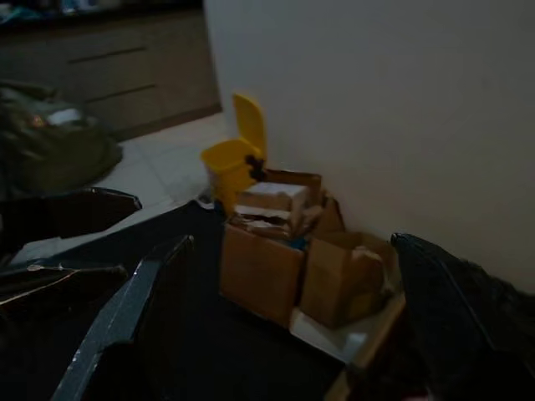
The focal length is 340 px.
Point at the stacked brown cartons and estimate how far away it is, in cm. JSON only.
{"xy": [276, 250], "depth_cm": 83.4}
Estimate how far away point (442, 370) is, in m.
0.08
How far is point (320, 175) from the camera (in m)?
0.96
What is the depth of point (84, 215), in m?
0.17
